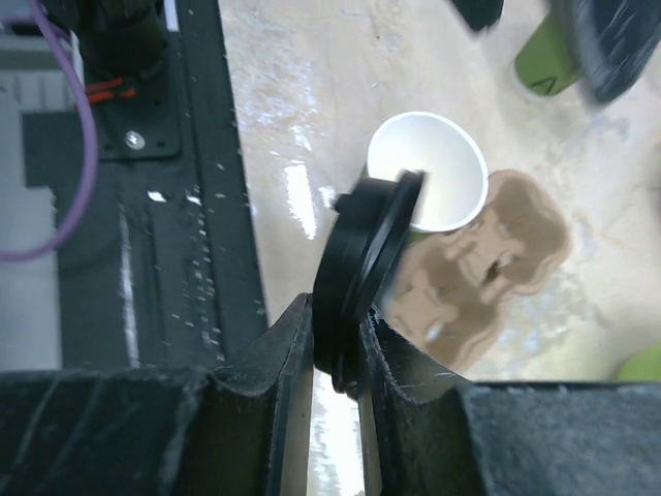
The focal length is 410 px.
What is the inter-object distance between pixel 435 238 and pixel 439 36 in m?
0.264

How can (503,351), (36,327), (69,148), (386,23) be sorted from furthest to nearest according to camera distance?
(386,23) > (503,351) > (69,148) > (36,327)

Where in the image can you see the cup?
[429, 186]

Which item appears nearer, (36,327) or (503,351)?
(36,327)

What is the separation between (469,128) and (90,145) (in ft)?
1.155

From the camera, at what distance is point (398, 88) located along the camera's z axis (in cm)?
42.3

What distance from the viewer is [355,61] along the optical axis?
419 millimetres

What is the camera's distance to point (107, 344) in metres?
0.293

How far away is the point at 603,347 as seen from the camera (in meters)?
0.404

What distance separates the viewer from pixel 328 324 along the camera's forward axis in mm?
126

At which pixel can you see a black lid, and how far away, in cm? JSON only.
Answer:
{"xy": [367, 269], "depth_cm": 12.0}

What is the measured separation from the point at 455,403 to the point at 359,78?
0.425 meters

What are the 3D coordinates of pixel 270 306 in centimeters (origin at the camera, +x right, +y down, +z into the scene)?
(-5.7, 4.3, 33.7)

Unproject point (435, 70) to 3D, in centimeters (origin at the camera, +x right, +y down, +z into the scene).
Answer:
(10.5, -20.0, 44.1)

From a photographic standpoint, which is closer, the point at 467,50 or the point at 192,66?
the point at 192,66

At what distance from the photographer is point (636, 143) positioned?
48.8cm

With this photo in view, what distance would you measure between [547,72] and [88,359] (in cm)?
49.7

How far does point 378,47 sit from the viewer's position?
1.412 ft

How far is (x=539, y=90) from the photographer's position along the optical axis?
44.5cm
